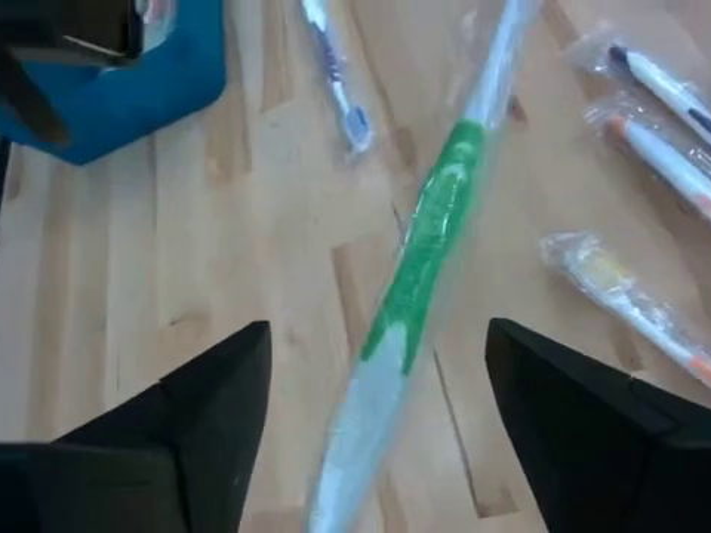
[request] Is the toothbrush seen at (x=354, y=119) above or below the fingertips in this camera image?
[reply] above
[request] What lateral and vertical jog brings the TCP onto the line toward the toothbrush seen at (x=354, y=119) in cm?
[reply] left: 0.4 cm, up: 3.3 cm
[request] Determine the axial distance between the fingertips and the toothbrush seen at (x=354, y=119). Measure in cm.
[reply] roughly 22.7 cm
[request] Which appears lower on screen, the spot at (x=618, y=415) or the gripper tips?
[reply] the spot at (x=618, y=415)
